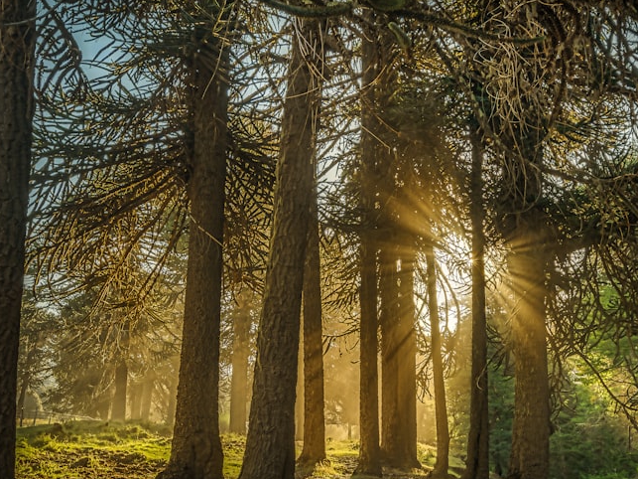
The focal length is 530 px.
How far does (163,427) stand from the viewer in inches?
784

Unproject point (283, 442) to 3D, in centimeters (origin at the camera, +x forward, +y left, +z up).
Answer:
(677, 44, -261)

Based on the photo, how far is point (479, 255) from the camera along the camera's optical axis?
37.4ft

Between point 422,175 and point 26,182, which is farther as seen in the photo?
point 422,175

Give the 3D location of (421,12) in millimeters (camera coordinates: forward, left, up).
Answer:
(2374, -461, 1004)

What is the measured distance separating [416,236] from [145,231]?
5651mm

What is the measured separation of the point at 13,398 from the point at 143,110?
4710mm

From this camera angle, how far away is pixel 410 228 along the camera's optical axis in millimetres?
11903

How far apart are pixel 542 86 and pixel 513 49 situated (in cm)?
47

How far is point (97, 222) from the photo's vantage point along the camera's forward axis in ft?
32.8

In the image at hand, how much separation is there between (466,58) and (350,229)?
21.8 feet

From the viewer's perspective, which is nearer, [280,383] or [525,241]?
[280,383]

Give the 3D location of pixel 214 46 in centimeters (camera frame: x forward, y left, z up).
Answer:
(885, 159, 303)

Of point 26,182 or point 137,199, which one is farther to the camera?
point 137,199

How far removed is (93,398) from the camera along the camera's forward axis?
30.2 m

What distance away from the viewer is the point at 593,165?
4.51 metres

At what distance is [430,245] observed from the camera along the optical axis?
11703 mm

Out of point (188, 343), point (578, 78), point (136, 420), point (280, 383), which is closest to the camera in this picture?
point (578, 78)

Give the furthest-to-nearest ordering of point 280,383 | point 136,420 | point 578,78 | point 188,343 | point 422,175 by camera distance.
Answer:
point 136,420 > point 422,175 > point 188,343 > point 280,383 > point 578,78

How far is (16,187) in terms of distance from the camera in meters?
7.48

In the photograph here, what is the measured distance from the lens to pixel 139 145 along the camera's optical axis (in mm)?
9599

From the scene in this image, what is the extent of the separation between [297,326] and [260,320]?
20.0 inches

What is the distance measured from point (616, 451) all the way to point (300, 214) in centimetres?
2220
